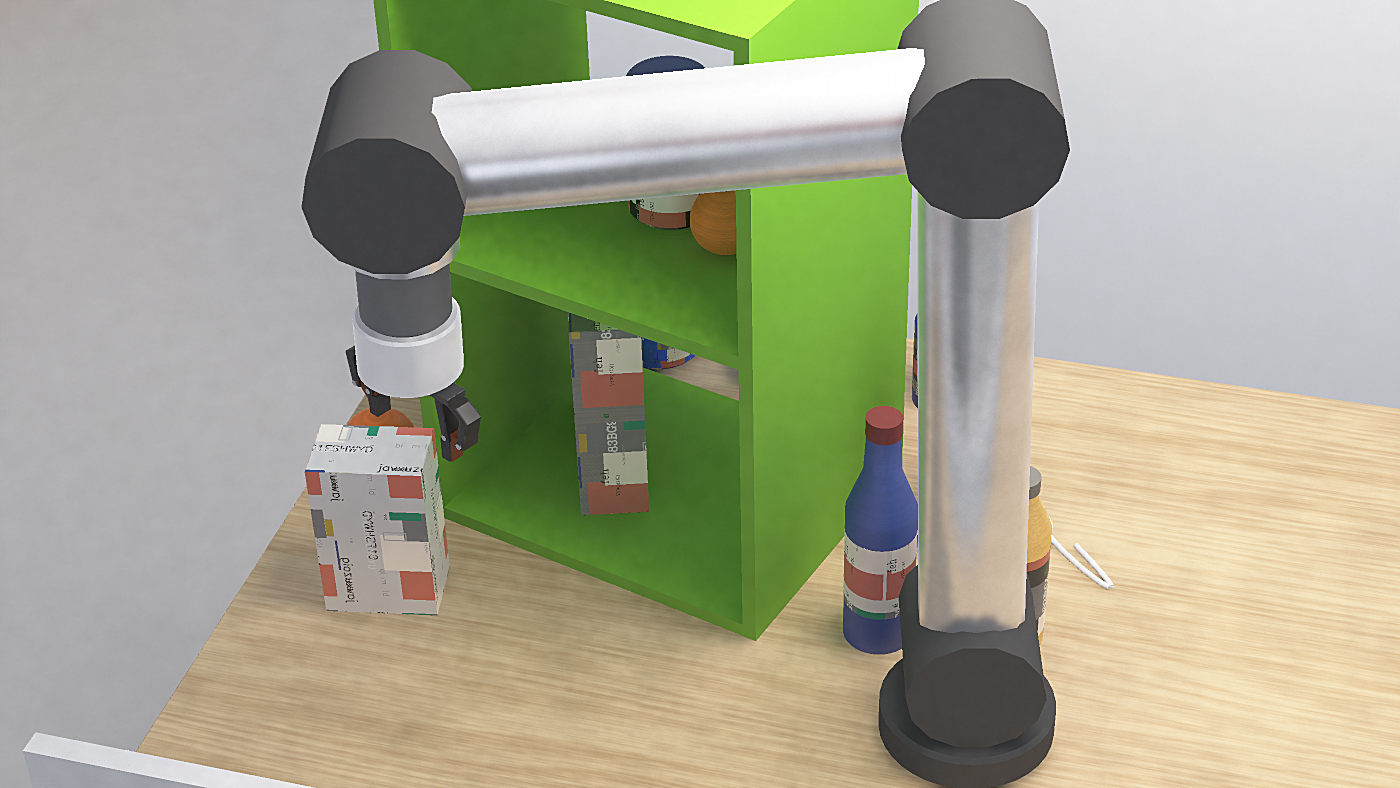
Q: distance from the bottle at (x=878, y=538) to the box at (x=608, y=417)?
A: 0.29m.
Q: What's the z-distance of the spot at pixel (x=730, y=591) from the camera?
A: 2.09m.
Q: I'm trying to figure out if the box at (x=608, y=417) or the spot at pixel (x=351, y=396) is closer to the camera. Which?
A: The box at (x=608, y=417).
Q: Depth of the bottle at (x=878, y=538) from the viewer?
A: 1.96m.
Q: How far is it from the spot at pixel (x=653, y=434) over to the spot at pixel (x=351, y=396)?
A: 1.50m.
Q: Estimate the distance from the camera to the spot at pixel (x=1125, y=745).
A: 1.95m.
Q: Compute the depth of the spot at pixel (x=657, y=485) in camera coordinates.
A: 2.20m.
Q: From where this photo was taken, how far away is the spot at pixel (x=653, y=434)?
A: 2.26m.
